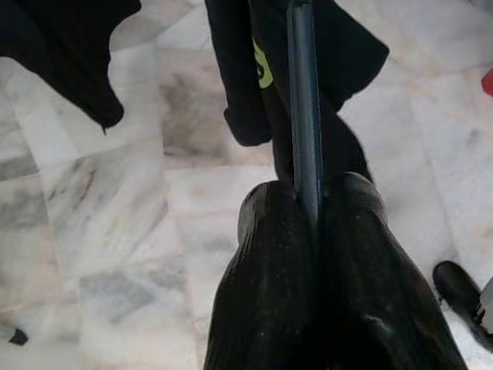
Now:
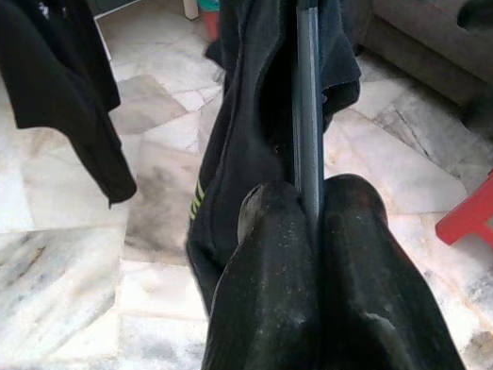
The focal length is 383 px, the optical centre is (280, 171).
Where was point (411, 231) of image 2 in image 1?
[454, 91]
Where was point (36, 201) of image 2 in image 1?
[74, 130]
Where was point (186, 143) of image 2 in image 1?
[200, 42]
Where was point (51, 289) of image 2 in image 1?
[111, 206]
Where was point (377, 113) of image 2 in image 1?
out of view
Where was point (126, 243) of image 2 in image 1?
[165, 153]
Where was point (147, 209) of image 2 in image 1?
[177, 117]
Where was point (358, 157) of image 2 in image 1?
[387, 19]
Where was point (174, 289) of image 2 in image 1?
[220, 189]
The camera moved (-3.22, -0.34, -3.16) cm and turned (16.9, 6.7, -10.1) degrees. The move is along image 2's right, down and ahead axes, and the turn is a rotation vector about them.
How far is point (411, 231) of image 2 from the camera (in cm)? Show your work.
Same point in image 1: (454, 91)
Lens distortion: small
With the camera's turn undone = (454, 91) rotated by (-16.9, -6.7, 10.1) degrees = (402, 232)
Shift in x = 402 - 411 = -9 px, too small to triangulate
Depth: about 100.8 cm
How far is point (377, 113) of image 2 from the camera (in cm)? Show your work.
Same point in image 1: out of view, so can't triangulate
Depth: about 124.1 cm
